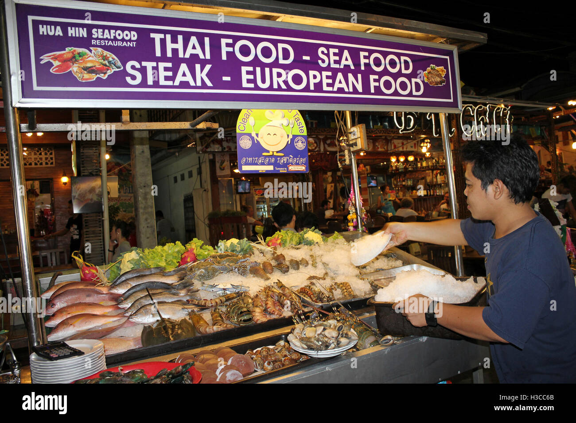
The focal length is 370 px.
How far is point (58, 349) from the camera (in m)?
1.972
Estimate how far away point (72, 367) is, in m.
1.934
